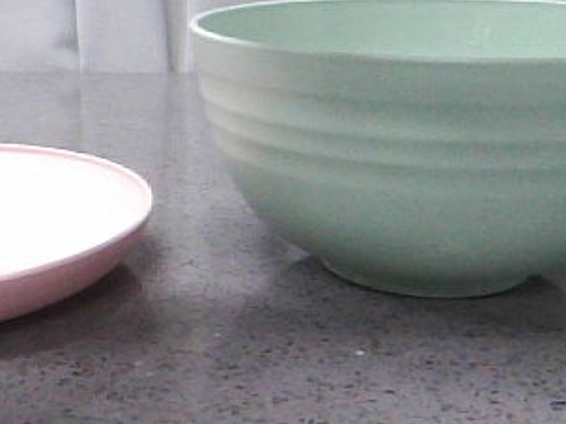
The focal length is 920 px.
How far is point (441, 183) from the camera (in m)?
0.286
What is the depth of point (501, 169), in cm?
28.1
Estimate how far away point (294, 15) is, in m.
0.431
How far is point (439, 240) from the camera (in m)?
0.301
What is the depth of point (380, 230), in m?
0.305
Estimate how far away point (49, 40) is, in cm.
82.6
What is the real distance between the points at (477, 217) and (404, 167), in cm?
3.0
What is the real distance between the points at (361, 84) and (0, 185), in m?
0.232
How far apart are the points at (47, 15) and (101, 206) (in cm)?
45.9
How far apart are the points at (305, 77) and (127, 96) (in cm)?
57.8
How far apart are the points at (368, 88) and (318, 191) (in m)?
0.042
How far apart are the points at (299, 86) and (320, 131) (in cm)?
1.5
